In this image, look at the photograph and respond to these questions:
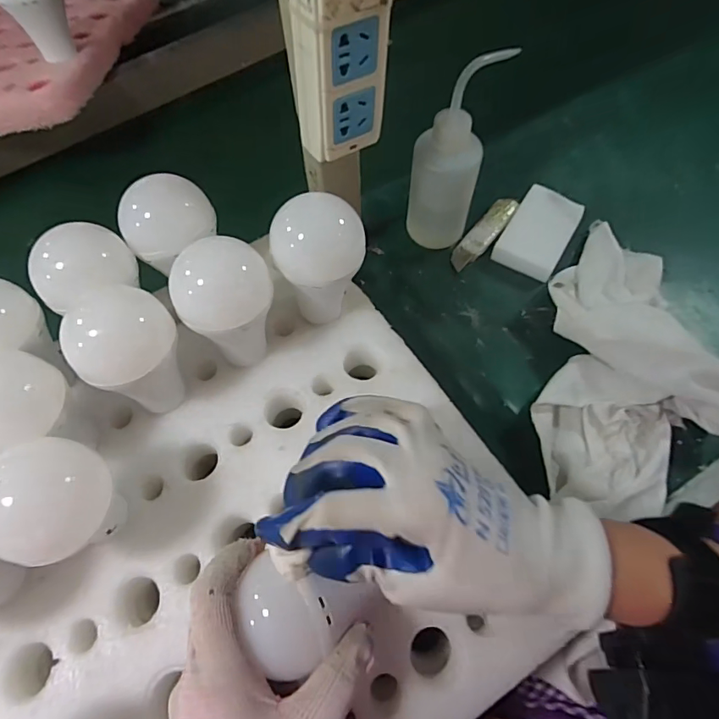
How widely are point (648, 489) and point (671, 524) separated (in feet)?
0.473

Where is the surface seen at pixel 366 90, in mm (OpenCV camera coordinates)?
(4, -179, 320)

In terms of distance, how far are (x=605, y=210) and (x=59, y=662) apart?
607 mm

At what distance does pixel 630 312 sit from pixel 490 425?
14.5 cm

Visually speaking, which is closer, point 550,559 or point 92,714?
point 550,559

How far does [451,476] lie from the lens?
220 millimetres

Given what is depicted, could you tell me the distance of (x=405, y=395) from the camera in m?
0.352

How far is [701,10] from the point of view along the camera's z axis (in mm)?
753

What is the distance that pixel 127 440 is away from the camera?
1.146 feet

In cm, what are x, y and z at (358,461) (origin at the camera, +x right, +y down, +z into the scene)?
(0.0, 4.8, 22.5)

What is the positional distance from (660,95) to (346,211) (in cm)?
64.0

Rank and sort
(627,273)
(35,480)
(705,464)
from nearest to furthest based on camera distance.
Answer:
(35,480) < (705,464) < (627,273)

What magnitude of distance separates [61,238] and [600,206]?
1.676ft

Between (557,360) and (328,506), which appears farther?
(557,360)

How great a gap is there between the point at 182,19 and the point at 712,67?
0.754 meters

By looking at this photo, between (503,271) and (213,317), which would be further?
(503,271)

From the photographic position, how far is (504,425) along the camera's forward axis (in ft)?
1.383

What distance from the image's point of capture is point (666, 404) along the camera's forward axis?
41.8cm

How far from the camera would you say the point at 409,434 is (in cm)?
24.0

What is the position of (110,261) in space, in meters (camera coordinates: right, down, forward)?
(-0.171, -0.068, 0.326)

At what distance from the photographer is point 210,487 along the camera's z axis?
1.086ft

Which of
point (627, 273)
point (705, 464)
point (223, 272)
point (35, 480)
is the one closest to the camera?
point (35, 480)

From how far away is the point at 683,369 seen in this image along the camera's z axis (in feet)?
1.254
